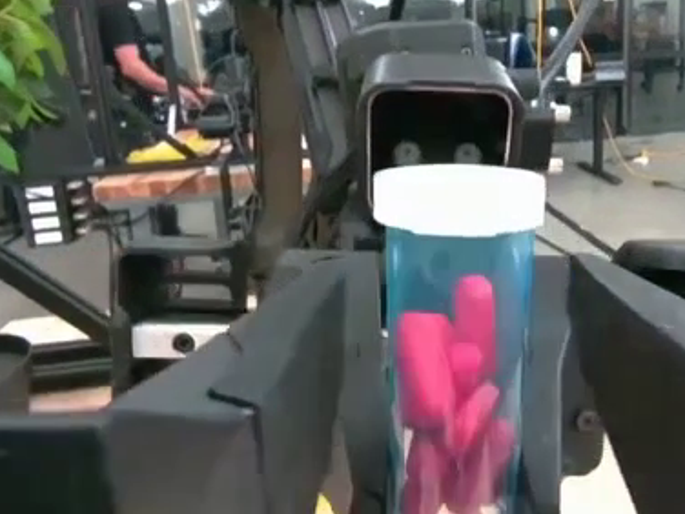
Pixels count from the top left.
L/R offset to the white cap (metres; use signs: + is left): 0.007
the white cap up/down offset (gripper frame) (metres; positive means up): 0.022
